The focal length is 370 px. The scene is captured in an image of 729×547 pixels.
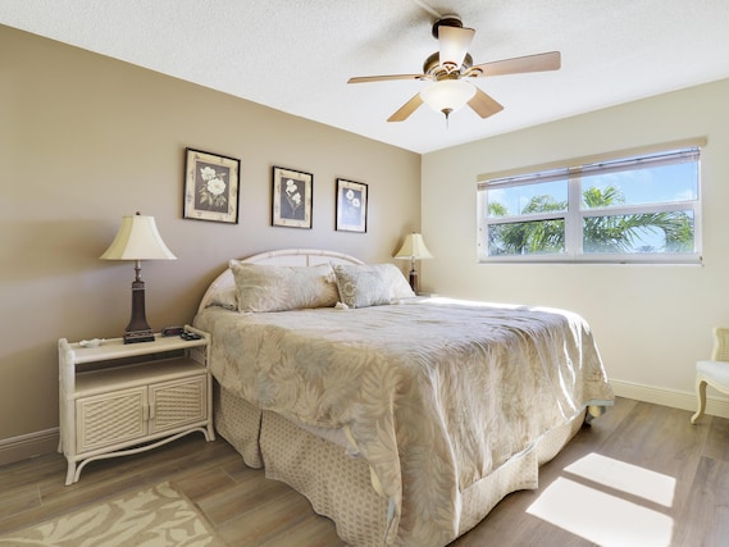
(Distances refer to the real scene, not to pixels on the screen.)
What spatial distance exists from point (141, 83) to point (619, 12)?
2.89 meters

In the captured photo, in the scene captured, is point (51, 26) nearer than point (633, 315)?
Yes

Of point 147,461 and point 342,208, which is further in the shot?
point 342,208

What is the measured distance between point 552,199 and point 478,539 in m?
3.12

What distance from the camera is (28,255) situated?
82.4 inches

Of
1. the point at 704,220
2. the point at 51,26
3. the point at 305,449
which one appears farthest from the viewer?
the point at 704,220

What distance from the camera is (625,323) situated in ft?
10.3

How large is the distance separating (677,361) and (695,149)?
1635 mm

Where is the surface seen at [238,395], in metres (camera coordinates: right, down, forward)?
(-0.69, 0.67, 2.01)

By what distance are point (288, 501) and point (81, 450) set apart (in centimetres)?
109

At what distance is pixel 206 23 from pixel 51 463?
2597 millimetres

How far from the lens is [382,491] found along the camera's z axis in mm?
1245

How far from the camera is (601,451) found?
224 cm

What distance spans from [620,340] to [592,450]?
1328 millimetres

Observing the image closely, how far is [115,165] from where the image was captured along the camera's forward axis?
2373 mm

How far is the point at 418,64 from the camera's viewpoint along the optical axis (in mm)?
2449

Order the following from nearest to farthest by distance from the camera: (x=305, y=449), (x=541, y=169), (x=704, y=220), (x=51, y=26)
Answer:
(x=305, y=449) < (x=51, y=26) < (x=704, y=220) < (x=541, y=169)

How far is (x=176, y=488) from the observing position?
1.81 meters

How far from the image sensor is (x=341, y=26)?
2.05 meters

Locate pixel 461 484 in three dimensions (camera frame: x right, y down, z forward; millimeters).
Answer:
(349, 762, 1340)

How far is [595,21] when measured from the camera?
6.67 feet

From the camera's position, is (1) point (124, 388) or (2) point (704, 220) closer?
(1) point (124, 388)

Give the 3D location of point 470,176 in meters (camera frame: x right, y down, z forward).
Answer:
(1.17, -1.08, 4.11)
